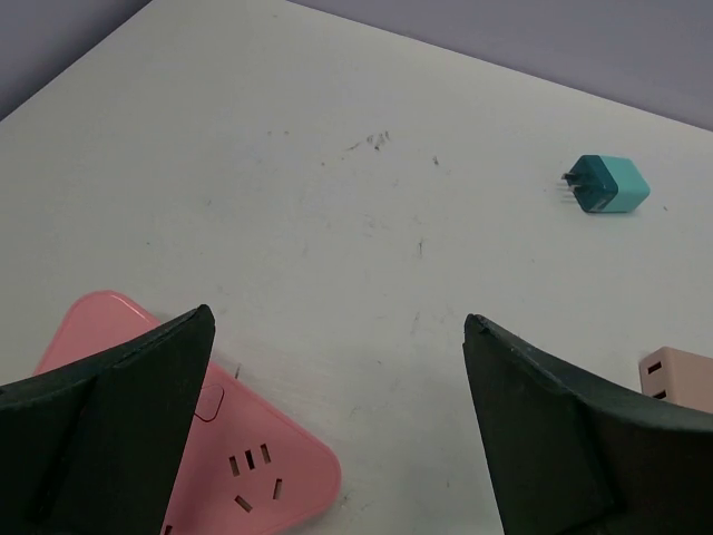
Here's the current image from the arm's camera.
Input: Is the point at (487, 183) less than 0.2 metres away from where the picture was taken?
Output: no
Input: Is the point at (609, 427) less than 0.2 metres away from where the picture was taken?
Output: yes
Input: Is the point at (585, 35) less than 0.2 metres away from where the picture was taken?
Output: no
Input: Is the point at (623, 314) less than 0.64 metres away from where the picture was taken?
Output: yes
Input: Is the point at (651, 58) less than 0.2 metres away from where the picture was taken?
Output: no
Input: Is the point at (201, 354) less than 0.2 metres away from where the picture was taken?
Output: yes
